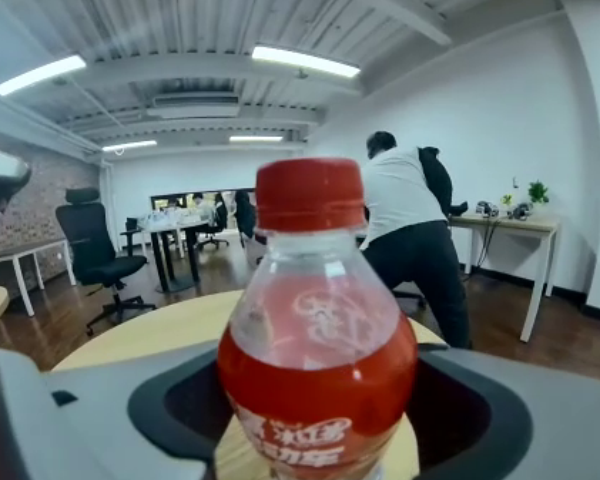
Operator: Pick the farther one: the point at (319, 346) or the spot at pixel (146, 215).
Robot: the spot at pixel (146, 215)
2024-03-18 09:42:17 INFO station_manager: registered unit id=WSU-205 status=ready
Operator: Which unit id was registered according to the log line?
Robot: The registered unit id is WSU-205.
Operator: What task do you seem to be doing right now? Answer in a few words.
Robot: Gripping a drink bottle
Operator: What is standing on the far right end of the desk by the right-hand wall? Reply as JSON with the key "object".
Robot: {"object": "green plant"}
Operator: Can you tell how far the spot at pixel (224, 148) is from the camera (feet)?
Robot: 17.1ft
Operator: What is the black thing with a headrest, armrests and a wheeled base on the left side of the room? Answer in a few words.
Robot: An office chair
